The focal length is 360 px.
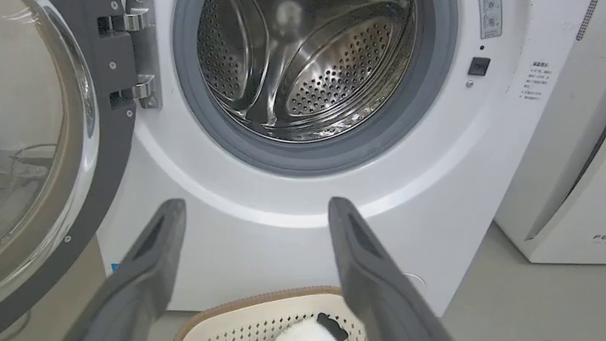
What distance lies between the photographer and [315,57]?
81.0cm

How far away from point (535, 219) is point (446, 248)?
0.418m

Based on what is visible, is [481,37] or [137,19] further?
[481,37]

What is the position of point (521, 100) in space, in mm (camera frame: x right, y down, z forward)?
(273, -88, 481)

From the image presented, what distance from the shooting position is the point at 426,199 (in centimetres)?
54.4

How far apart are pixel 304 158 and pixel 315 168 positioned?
2.3cm

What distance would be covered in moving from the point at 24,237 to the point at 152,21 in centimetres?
26.5

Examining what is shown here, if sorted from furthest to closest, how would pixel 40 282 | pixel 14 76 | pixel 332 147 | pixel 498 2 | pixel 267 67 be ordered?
pixel 267 67 > pixel 332 147 > pixel 498 2 > pixel 40 282 > pixel 14 76

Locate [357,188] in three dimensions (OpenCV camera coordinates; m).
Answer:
(0.078, 0.027, 0.544)

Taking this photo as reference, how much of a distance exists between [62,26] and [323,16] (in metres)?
0.587

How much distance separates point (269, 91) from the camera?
33.25 inches

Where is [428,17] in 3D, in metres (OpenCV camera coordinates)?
(0.146, -0.180, 0.447)

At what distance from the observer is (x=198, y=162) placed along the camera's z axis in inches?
19.57

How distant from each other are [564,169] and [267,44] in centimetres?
68.6

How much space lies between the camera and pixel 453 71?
0.476m

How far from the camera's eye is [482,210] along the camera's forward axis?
1.855 ft

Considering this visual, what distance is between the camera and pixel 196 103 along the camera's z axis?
0.457 m

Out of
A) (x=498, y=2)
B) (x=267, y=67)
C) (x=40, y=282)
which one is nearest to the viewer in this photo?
(x=40, y=282)

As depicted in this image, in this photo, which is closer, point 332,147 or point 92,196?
point 92,196

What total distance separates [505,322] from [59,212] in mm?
803

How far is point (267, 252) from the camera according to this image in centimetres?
56.6

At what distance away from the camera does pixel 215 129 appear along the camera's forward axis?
18.82 inches

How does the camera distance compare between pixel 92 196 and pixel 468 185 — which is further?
pixel 468 185
